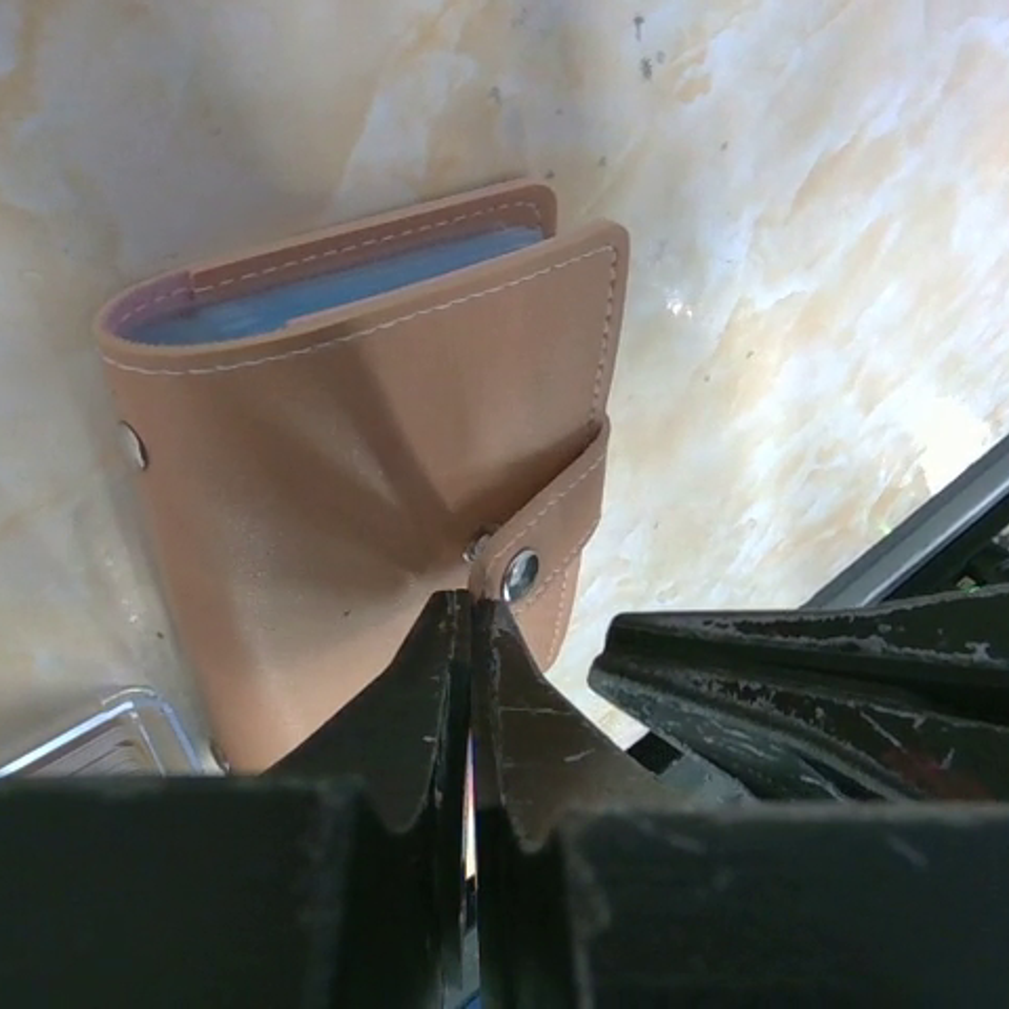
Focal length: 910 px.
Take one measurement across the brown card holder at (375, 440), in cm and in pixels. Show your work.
True size ≈ 7.6 cm
Opposite edges: (152, 537), (607, 416)
Apparent size = √((607 − 152)² + (537 − 416)²) = 471 px
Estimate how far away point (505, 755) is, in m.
0.083
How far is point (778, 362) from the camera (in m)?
0.216
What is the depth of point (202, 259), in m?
0.119
